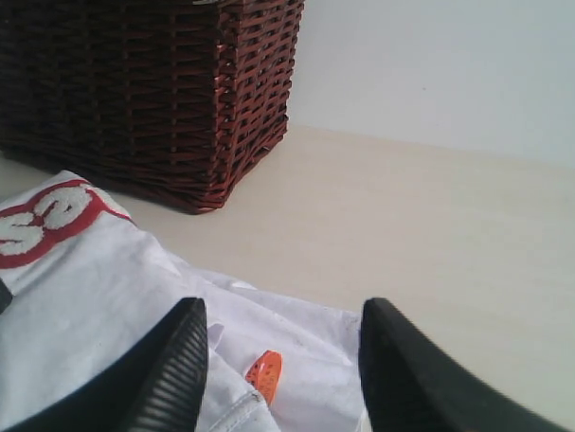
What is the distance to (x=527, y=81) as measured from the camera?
58.5 centimetres

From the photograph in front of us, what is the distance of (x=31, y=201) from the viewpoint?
374mm

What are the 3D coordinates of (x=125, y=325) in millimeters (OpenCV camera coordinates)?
(-108, 73, 314)

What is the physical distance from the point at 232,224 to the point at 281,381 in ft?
0.593

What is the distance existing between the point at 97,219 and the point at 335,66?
15.11 inches

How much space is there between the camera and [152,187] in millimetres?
468

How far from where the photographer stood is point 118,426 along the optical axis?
6.5cm

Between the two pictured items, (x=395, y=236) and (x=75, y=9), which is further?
(x=395, y=236)

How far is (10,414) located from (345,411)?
0.196 meters

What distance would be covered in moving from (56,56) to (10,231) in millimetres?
164

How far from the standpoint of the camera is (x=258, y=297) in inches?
14.69

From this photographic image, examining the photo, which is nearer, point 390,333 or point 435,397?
point 435,397

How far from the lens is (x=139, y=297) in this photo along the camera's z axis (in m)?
0.346

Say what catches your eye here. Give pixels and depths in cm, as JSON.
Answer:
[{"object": "orange tag", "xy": [262, 373], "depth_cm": 30.3}]

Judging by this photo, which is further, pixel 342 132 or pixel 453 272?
pixel 342 132

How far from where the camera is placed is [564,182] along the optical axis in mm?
611

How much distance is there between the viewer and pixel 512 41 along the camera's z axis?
0.562 metres

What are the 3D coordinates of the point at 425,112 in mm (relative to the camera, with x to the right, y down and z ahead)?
(187, -140, 630)
